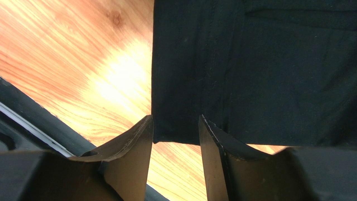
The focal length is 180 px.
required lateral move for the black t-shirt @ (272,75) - right
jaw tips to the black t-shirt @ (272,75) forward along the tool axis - 0.050 metres
